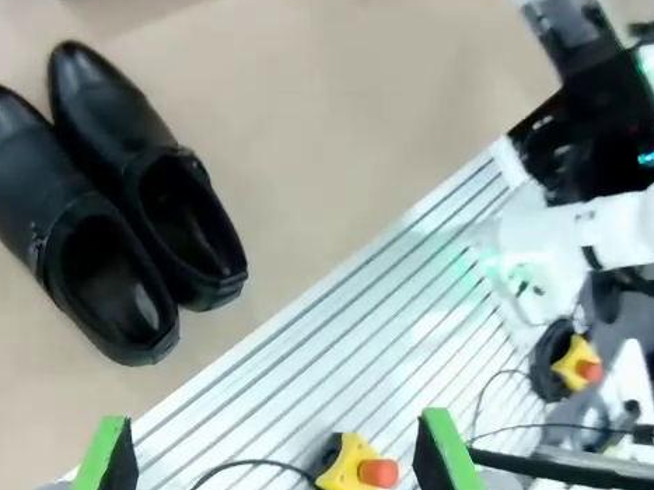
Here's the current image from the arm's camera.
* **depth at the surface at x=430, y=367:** 75 centimeters.
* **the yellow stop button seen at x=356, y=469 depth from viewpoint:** 58 centimeters.
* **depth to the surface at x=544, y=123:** 185 centimeters.
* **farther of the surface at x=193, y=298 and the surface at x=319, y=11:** The surface at x=319, y=11.
